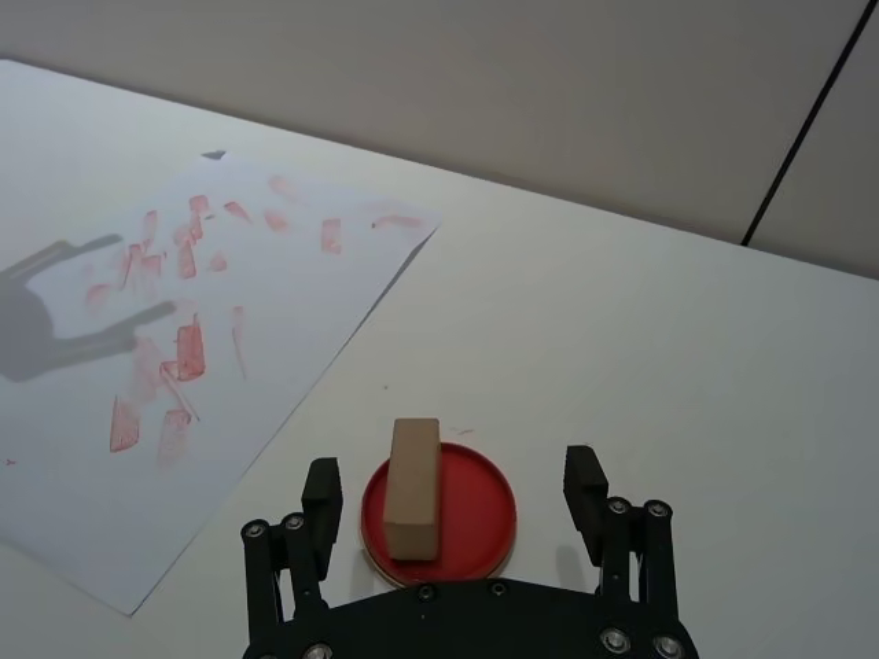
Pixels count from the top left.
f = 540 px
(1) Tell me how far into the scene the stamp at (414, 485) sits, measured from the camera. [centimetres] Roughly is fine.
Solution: 21 centimetres.
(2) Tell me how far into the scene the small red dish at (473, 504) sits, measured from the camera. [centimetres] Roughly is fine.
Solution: 24 centimetres.
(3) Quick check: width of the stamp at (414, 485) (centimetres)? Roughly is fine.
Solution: 2 centimetres.
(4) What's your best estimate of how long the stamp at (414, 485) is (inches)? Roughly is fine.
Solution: 2 inches.
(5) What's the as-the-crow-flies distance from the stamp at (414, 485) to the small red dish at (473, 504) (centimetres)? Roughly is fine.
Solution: 4 centimetres.
